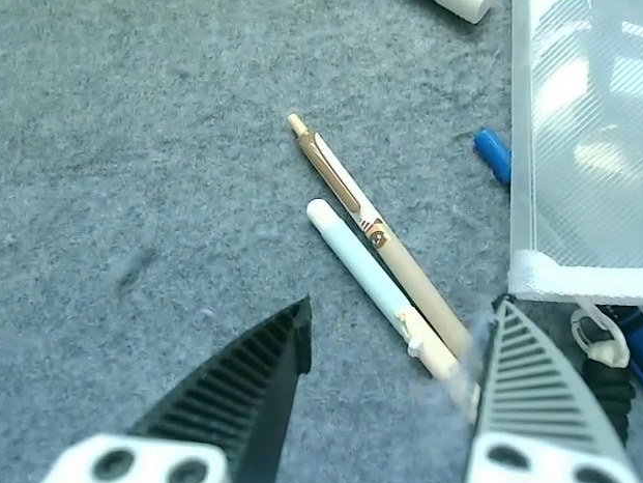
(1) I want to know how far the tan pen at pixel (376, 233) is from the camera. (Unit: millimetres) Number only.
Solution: 204
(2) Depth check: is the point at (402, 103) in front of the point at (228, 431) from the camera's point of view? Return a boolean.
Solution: false
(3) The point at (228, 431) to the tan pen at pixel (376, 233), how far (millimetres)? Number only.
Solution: 133
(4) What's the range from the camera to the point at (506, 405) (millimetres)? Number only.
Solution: 81
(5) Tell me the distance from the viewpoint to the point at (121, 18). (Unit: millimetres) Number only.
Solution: 258
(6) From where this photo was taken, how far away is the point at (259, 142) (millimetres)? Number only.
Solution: 232
